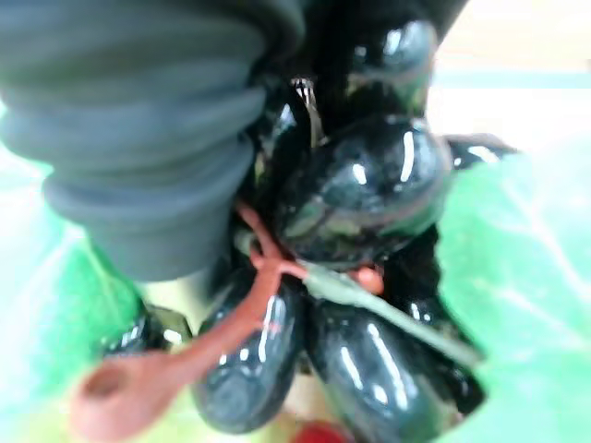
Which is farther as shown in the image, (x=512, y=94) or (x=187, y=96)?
(x=512, y=94)

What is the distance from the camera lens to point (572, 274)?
6.4 cm

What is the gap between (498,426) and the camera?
0.06 metres

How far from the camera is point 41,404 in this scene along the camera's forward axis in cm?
7.0

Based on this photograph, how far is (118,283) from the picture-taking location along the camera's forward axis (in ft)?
0.26

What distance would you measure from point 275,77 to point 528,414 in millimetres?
91

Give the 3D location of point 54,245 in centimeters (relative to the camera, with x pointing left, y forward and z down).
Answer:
(6.0, 7.8, 0.3)

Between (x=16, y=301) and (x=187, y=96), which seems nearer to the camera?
(x=187, y=96)

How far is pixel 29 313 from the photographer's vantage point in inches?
2.89

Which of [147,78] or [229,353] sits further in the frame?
[229,353]

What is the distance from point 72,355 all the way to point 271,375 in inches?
1.98

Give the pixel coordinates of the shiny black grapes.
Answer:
(361, 194)

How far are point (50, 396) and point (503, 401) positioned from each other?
0.342ft

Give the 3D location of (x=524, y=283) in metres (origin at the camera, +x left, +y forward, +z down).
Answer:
(-0.056, 0.068, 0.011)

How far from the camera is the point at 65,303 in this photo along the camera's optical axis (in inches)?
2.90

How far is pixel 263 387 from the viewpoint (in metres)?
0.06

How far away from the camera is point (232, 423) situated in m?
0.06
